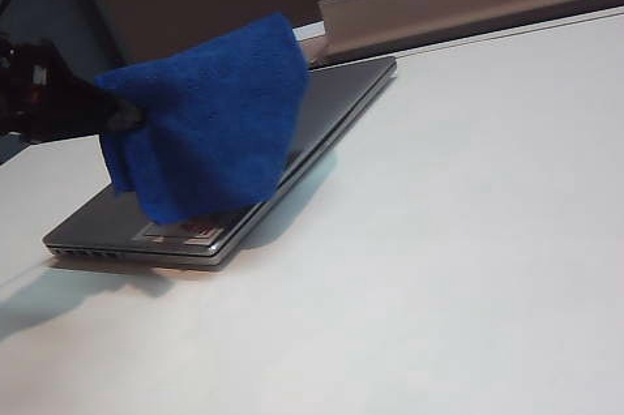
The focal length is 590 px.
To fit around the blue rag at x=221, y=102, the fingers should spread 6 in.
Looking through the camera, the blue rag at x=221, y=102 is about 16 in away.
